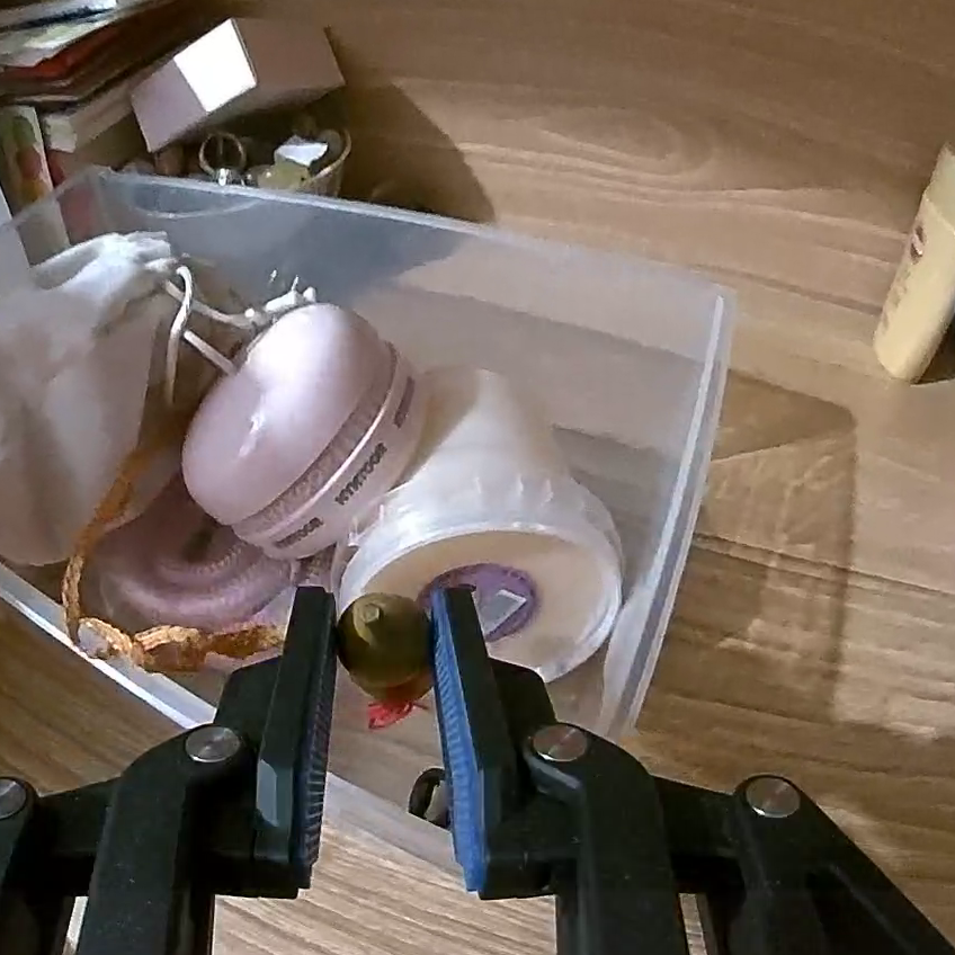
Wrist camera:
The cream tube is the target. Which way does the pink round case at column 297, row 434 have to move in the image to reach it, right or left? Return JSON.
=> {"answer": "right"}
To put the pink round case at column 297, row 434 at the cream tube, which way in the frame must it move? Answer with up or down. Return JSON.
=> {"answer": "up"}
The white drawstring pouch is fixed in place; which horizontal direction should the white roll be shifted to reach it? Return JSON.
=> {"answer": "left"}
which direction does the white drawstring pouch need to be dragged to reach the olive bead, right or left? Return JSON.
=> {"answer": "right"}
Does the pink round case at column 297, row 434 measure over 9.2 centimeters across? Return JSON.
=> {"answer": false}
